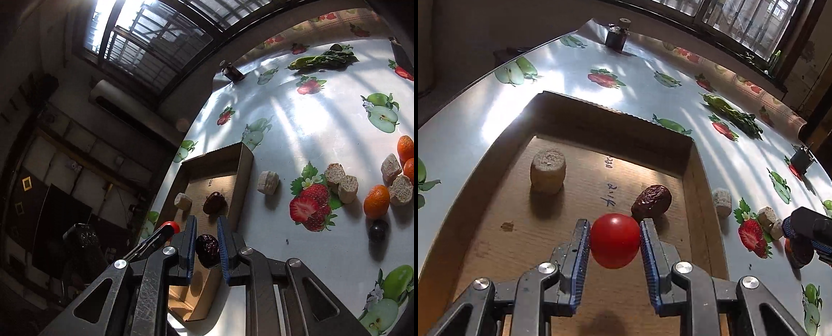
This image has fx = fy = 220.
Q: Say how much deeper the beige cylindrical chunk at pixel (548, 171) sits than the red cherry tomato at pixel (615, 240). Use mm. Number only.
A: 64
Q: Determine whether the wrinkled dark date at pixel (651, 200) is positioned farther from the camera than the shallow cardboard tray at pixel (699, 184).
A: no
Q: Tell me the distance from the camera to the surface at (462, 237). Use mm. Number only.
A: 126
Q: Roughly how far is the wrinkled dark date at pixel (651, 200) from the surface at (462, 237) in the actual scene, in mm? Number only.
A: 161
